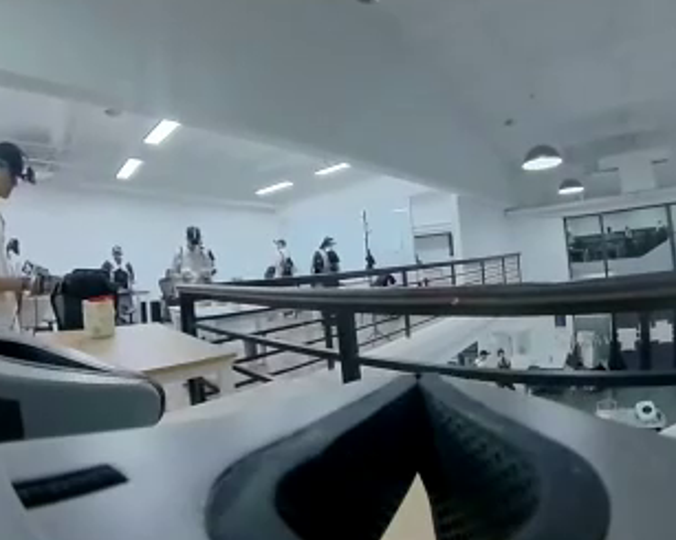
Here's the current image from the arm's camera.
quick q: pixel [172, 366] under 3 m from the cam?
Yes
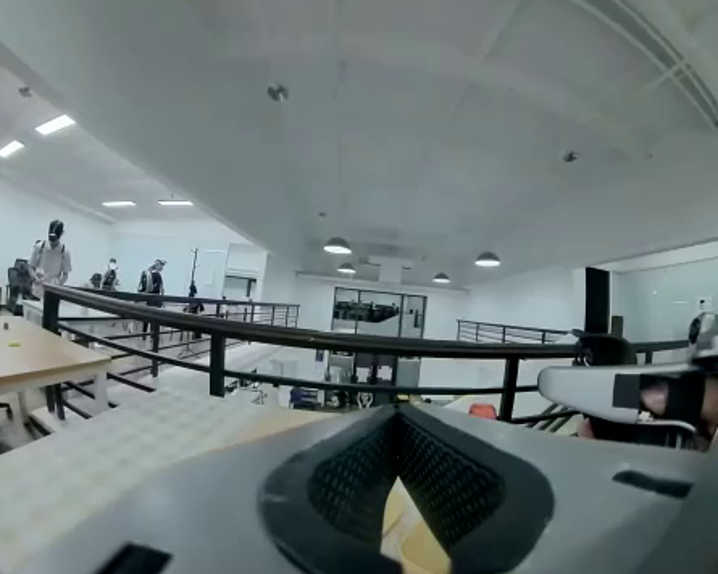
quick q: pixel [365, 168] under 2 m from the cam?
No
